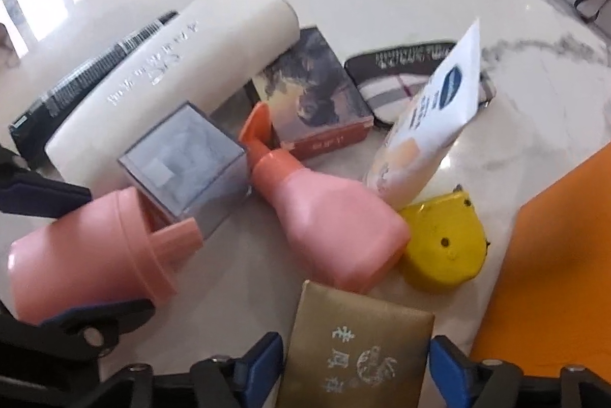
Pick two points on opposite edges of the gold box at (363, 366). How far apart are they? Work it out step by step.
True size ≈ 5.1 cm
Endpoints: (285, 348), (422, 380)
Size in pixels = √((422 - 285)² + (380 - 348)²) = 141 px
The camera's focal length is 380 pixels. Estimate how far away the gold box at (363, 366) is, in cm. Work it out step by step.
Distance = focal length × true size / size in pixels = 380 × 5.1 / 141 = 13.7 cm
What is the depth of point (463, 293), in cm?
21.5
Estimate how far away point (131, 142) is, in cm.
16.2
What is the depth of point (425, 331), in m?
0.139
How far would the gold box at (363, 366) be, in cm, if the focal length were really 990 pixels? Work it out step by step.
Distance = focal length × true size / size in pixels = 990 × 5.1 / 141 = 35.8 cm
